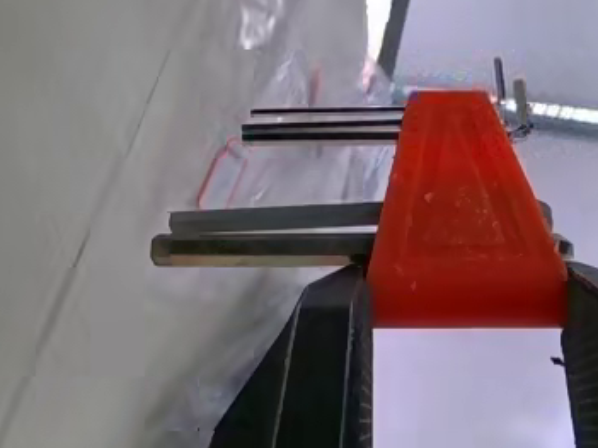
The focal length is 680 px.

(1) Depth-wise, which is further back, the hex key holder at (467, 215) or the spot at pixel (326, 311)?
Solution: hex key holder at (467, 215)
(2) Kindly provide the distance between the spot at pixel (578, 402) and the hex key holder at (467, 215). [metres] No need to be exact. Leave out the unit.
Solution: 0.03
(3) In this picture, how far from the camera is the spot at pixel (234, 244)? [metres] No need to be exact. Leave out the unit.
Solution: 0.11
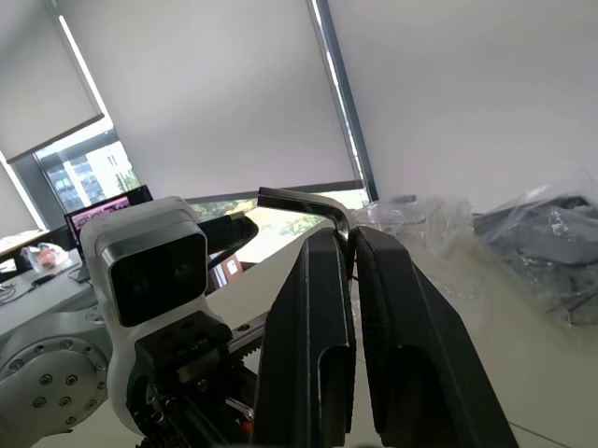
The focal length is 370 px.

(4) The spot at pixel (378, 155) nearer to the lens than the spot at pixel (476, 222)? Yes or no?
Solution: no
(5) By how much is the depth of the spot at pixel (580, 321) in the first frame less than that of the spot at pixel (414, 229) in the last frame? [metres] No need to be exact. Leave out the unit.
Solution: 0.54
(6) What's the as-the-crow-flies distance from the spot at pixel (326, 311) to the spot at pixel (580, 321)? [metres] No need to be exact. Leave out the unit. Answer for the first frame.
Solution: 0.03
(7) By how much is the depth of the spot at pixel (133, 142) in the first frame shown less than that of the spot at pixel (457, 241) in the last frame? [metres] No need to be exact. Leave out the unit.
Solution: 0.29
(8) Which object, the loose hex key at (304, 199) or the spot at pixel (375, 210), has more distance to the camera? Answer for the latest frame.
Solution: spot at pixel (375, 210)
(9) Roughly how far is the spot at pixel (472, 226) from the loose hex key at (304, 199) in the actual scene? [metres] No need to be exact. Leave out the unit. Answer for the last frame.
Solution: 0.53
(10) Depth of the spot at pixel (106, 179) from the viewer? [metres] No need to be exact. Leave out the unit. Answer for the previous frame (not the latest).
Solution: 0.25
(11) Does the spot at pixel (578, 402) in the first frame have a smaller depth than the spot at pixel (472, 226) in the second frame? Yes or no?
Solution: yes
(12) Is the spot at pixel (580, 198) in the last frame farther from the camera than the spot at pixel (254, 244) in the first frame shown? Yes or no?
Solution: yes
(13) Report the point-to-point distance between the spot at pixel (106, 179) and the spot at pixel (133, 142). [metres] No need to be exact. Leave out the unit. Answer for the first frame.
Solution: 0.02
